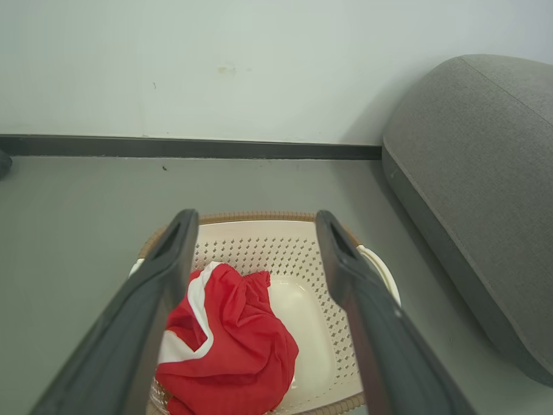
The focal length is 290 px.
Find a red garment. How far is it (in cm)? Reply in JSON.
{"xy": [235, 380], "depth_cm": 35.0}
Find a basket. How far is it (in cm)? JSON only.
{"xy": [253, 240], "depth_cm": 42.8}
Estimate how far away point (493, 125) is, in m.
0.433
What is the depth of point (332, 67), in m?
0.557
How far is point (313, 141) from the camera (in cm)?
69.2
